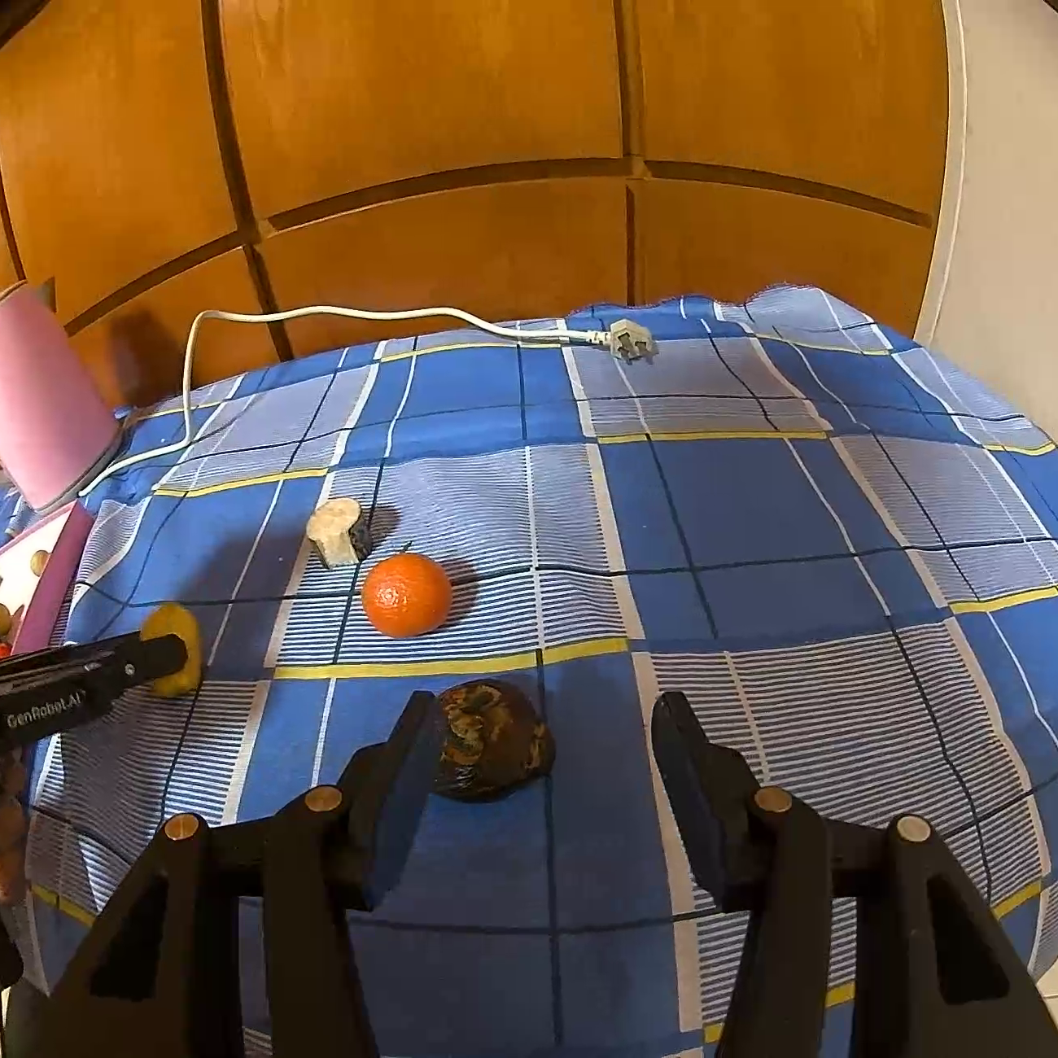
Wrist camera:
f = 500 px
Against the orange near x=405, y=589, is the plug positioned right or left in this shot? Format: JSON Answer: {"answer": "right"}
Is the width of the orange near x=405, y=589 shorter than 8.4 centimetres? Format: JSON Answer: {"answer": true}
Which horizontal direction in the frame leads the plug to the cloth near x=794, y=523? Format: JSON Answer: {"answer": "right"}
